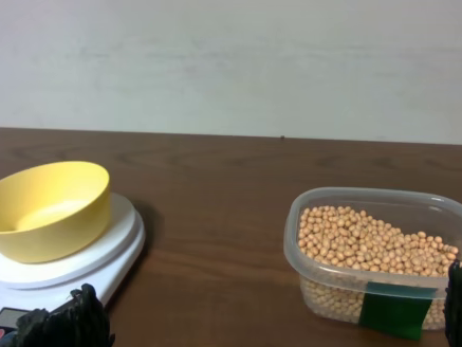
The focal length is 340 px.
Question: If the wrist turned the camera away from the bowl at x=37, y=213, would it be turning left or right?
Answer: Right.

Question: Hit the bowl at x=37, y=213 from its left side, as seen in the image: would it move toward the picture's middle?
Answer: Yes.

